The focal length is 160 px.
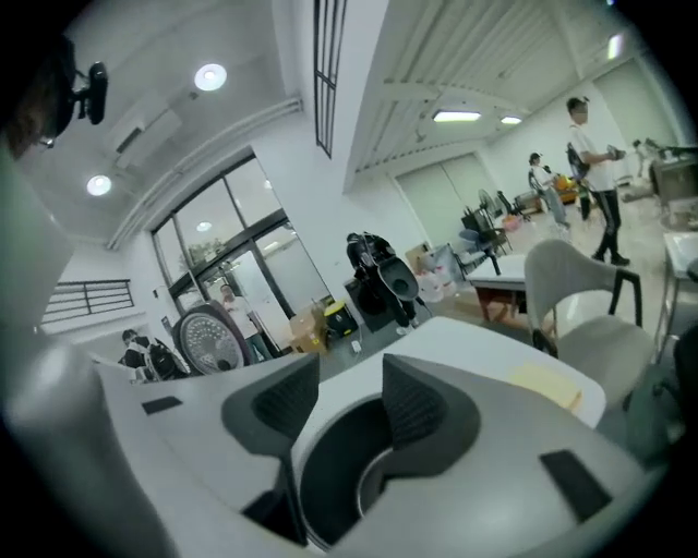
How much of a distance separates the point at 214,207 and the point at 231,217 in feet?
1.92

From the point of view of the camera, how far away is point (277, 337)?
3.25 m

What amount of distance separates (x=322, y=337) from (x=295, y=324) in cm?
58.7

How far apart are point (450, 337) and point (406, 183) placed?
12.137 feet

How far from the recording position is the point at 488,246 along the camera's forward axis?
101.22 inches

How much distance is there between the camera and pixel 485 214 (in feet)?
10.31

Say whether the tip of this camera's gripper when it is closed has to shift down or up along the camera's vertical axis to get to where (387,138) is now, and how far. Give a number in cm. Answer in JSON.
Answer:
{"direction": "up", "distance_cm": 230.4}

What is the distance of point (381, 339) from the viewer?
82.67 inches

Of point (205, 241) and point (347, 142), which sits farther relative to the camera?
point (205, 241)

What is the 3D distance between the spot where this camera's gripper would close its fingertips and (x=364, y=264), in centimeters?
158.2

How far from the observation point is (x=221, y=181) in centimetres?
294.2

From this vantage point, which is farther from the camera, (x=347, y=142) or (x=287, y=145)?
(x=287, y=145)

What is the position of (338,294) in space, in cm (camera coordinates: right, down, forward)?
(-22.3, 38.5, 319.0)

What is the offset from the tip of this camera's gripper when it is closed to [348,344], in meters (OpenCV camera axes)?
(-0.017, 1.024, 2.314)

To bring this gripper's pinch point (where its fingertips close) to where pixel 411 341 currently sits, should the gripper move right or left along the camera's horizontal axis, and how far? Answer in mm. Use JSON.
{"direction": "right", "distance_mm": 234}

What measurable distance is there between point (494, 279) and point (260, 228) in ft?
12.29

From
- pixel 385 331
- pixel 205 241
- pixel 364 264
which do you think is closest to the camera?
pixel 364 264

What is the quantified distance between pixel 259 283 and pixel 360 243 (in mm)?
2539

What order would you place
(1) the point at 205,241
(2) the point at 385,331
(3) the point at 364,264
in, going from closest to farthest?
(3) the point at 364,264 < (2) the point at 385,331 < (1) the point at 205,241

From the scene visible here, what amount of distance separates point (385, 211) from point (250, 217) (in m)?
2.84

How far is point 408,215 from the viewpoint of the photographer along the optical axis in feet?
10.66

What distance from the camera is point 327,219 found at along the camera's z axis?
3072 millimetres

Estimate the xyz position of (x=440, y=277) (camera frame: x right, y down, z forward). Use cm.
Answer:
(141.6, 3.5, 240.3)

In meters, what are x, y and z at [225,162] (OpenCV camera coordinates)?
(-2.791, -2.514, 2.724)

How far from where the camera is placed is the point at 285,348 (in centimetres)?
328.0

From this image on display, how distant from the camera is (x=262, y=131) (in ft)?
8.99

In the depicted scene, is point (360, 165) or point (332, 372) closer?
point (332, 372)
